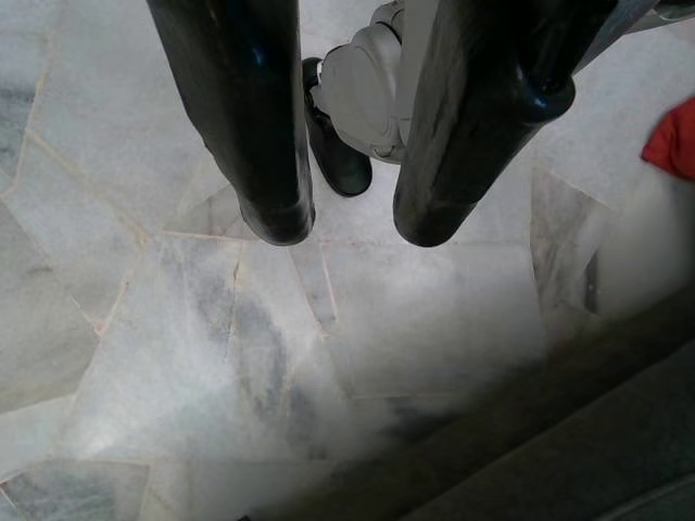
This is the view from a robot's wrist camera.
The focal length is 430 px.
Q1. Is the spot at [374, 142] out past 20 cm from the camera?
A1. yes

Q2. Calculate the distance from the spot at [575, 250] to the spot at [672, 363]. Report lengths in cm.
A2. 29.0 cm

Q3. Please tell me the depth of the spot at [575, 250] as seen from the camera. Report lengths in cm.
A3. 69.7 cm

